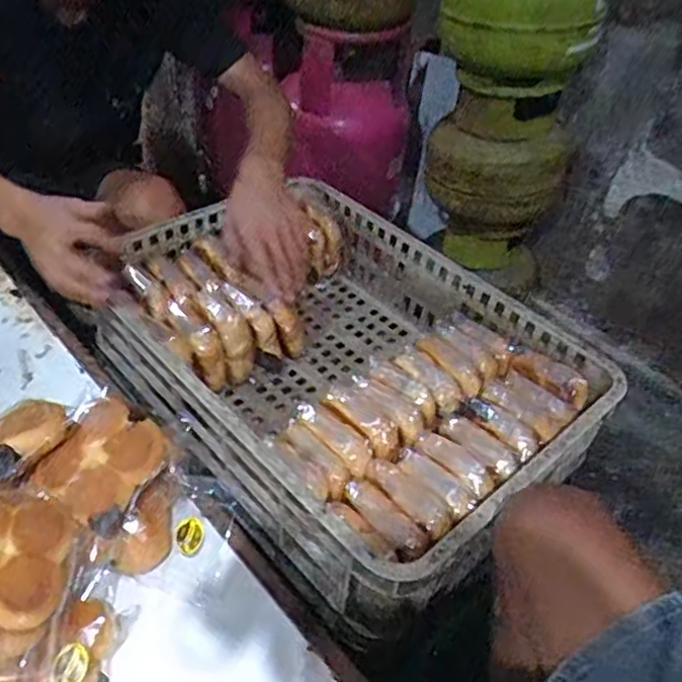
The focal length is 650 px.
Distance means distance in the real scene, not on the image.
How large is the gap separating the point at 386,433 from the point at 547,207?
636mm

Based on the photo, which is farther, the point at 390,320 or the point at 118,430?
the point at 390,320

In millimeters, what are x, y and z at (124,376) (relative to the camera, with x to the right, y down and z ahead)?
(-285, 47, 852)

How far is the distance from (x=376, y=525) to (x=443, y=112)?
0.867 m

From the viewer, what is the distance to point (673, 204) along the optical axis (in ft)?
3.623

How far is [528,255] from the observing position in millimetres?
1258

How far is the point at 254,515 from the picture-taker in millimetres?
714

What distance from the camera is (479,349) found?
0.805 metres

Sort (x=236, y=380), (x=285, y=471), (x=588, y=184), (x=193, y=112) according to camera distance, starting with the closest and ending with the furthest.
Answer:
(x=285, y=471)
(x=236, y=380)
(x=588, y=184)
(x=193, y=112)

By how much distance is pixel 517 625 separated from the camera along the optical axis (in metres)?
0.534

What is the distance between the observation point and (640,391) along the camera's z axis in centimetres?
123.4

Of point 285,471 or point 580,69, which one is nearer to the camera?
point 285,471

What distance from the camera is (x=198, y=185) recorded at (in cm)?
161.0

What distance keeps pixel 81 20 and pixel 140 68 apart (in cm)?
11.7

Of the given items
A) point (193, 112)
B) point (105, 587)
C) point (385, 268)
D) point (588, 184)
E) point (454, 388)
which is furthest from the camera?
point (193, 112)

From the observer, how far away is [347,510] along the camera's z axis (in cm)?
63.2

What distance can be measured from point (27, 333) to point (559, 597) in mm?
794

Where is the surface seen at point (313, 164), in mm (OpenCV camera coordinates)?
(-63, -403, 1475)

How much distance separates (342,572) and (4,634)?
0.962 feet

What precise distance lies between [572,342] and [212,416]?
43.5 centimetres

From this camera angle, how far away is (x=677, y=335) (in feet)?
4.024

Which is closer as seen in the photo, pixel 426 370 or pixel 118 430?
pixel 118 430

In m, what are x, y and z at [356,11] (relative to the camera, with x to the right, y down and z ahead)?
(0.029, -0.609, 1.197)
